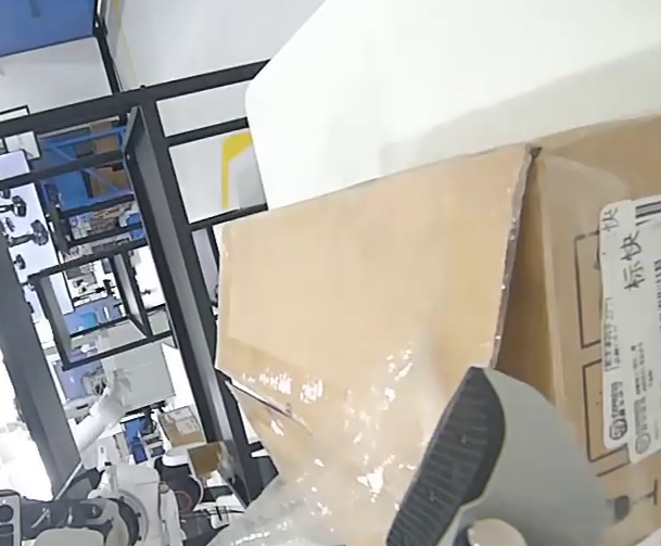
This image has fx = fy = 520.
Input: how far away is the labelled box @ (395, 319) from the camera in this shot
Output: 21.4 cm
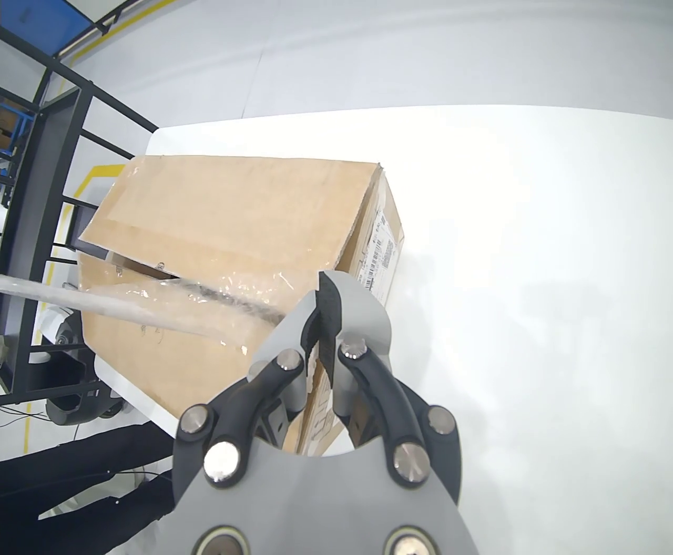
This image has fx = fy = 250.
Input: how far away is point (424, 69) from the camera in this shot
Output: 98.8 cm
